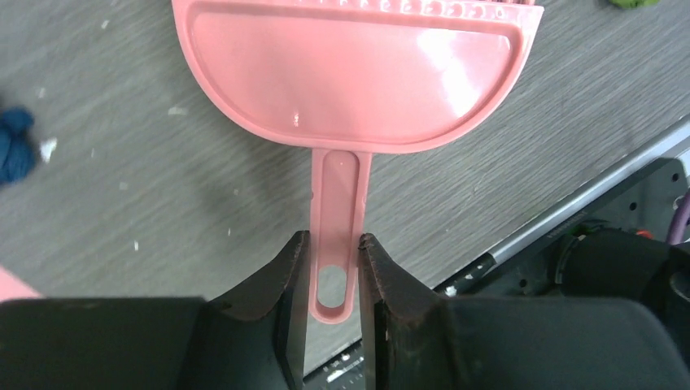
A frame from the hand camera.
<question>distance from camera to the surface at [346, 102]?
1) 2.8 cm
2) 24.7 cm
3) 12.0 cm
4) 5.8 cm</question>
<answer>3</answer>
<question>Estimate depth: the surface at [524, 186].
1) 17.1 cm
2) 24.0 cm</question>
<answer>2</answer>
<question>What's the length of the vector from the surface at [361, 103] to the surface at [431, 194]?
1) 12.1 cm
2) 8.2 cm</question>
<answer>1</answer>
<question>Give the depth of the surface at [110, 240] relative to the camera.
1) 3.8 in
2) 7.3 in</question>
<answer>2</answer>
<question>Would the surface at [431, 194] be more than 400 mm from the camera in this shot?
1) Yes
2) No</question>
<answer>2</answer>
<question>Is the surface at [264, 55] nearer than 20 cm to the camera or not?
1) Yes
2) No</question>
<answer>1</answer>
